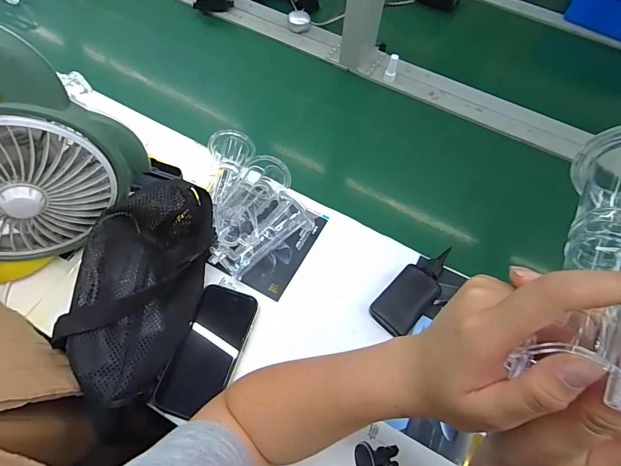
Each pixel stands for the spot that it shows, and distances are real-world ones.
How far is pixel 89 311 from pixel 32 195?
0.441 feet

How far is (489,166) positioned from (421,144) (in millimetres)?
166

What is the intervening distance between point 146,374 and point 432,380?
1.129 feet

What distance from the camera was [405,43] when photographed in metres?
1.372

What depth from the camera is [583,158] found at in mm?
210

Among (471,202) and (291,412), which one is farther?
(471,202)

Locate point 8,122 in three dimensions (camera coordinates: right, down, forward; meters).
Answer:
(-0.279, -0.102, 0.347)

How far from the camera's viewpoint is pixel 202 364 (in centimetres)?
44.7

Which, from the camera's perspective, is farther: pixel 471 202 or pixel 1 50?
pixel 471 202

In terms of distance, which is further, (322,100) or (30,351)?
(322,100)

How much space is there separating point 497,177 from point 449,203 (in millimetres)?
113

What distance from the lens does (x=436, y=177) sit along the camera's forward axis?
2.321ft

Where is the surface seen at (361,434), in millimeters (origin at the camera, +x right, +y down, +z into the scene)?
(56, 222, 414)

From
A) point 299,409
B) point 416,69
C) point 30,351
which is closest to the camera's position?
point 299,409

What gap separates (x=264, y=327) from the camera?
472 mm

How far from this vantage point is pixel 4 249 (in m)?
0.436

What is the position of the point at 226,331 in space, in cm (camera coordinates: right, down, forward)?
(-10.3, 12.0, 46.0)

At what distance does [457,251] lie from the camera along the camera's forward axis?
51.7 cm

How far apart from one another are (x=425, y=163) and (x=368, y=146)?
0.494ft

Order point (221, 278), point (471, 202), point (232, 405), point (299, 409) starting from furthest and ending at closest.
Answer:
point (471, 202)
point (221, 278)
point (232, 405)
point (299, 409)

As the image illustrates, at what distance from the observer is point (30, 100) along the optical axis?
0.355m

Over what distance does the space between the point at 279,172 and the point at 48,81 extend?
0.276m

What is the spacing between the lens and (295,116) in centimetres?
92.4
